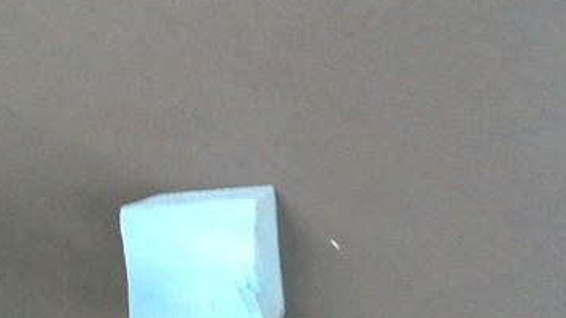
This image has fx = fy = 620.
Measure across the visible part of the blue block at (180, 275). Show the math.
Real size ≈ 6.9 cm
Edge pixels: (127, 279), (278, 269)
Size in pixels = √((278 - 127)² + (279 - 269)²) = 151 px
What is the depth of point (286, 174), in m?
0.305
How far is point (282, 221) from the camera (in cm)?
30.5
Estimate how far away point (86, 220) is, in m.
0.320
